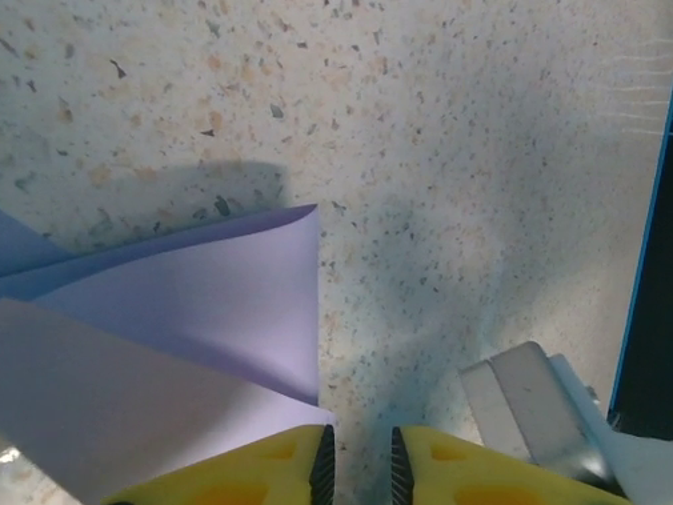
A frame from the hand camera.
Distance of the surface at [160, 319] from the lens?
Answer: 10.3 centimeters
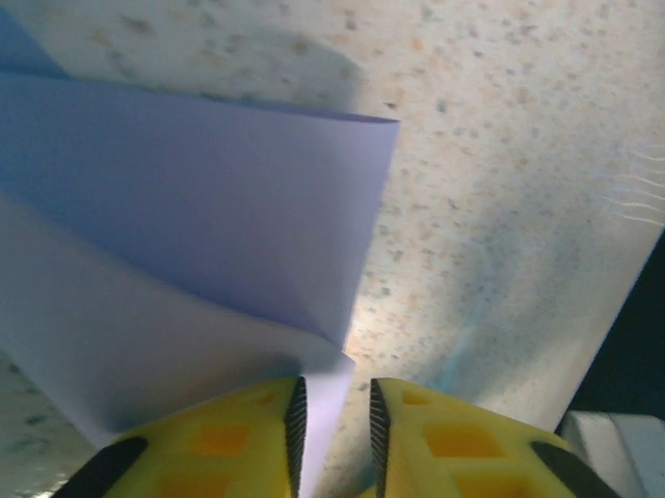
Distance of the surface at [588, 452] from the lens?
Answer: 10.6 centimeters
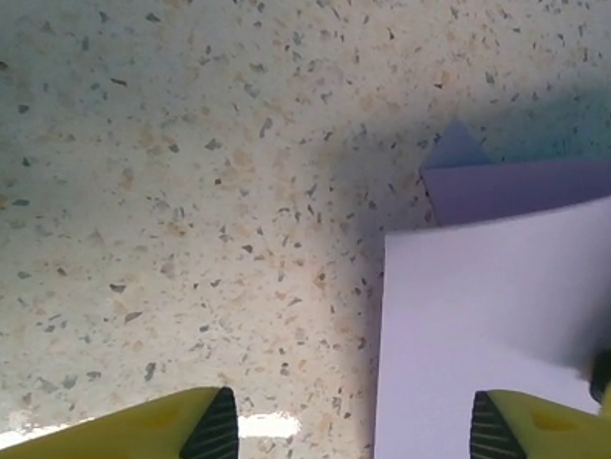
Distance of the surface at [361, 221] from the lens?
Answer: 16.2 centimeters
